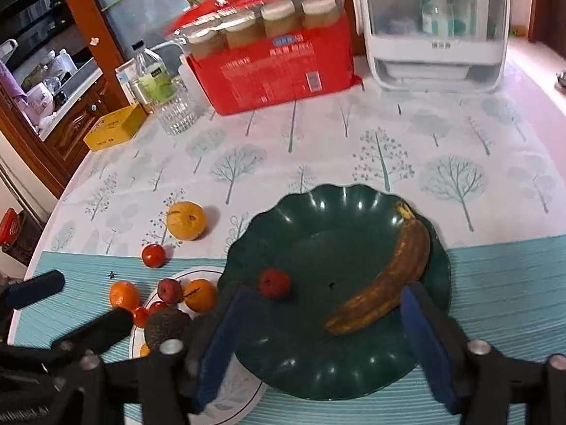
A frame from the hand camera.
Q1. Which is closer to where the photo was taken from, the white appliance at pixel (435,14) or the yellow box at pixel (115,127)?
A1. The white appliance is in front.

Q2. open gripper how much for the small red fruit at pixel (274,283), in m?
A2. Roughly 0.036 metres.

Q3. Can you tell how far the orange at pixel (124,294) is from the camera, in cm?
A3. Approximately 30.9 centimetres.

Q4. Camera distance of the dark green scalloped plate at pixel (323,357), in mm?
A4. 258 millimetres, roughly.

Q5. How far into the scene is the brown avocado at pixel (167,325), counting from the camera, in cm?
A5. It's 25.6 centimetres away.

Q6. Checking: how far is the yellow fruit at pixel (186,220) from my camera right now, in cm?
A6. Around 35.4 centimetres.

